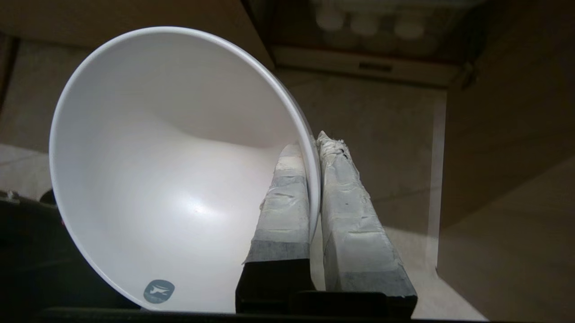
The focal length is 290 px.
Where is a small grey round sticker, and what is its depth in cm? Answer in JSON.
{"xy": [158, 290], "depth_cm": 13.1}
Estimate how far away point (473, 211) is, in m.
0.478
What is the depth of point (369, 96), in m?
0.717
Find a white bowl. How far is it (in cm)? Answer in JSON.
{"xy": [178, 118], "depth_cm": 15.1}
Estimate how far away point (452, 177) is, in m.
0.579
